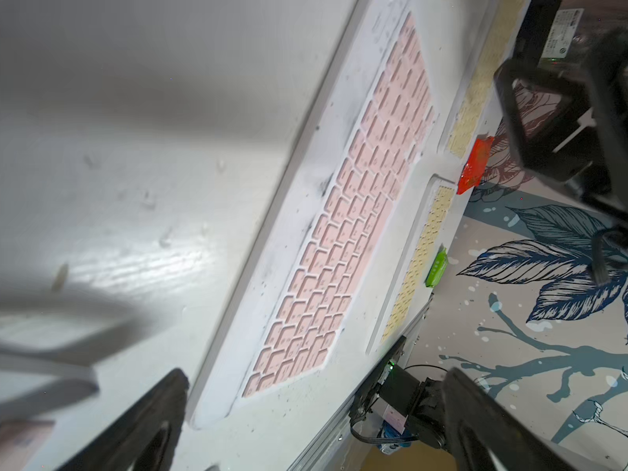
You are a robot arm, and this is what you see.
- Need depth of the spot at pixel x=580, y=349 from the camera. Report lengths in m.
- 0.545 m
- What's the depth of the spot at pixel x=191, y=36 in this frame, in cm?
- 7.4 cm
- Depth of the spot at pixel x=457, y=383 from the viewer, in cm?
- 8.8 cm
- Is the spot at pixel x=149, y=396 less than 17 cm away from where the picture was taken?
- yes
